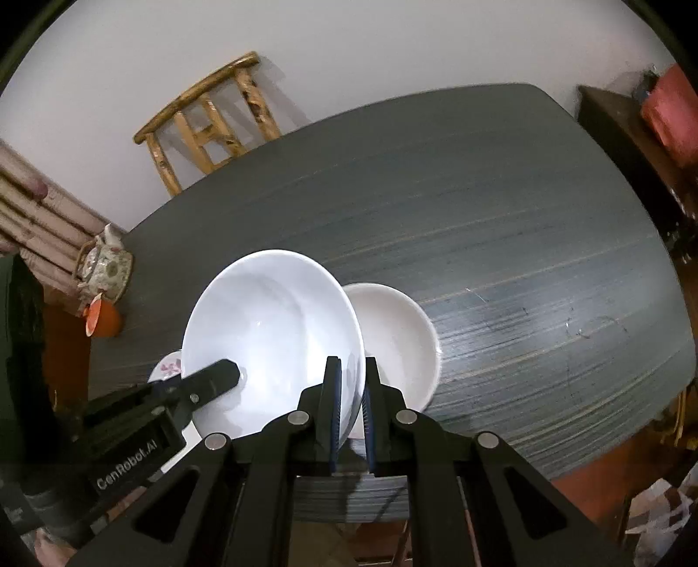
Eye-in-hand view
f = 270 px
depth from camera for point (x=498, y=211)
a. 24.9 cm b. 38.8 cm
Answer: a
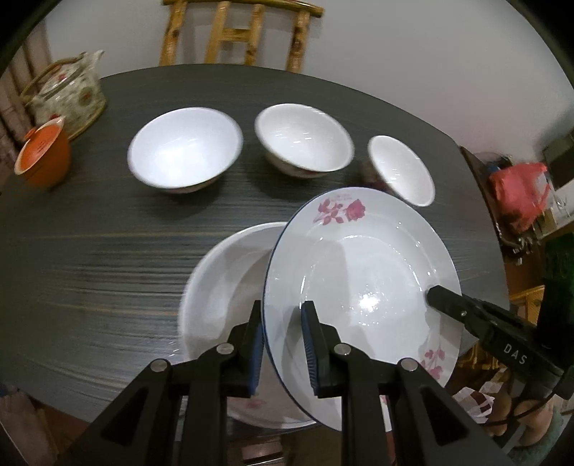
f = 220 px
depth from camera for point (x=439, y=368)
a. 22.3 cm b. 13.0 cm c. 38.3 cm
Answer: b
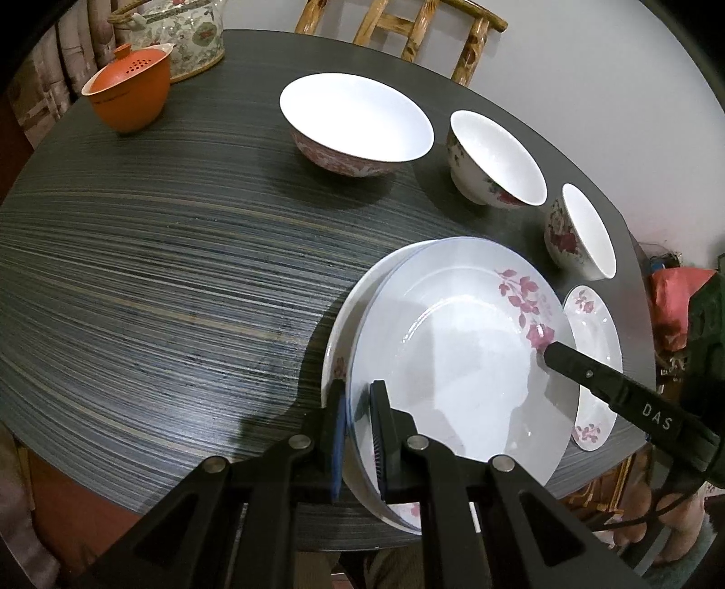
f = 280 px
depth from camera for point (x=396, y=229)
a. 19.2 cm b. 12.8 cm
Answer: a
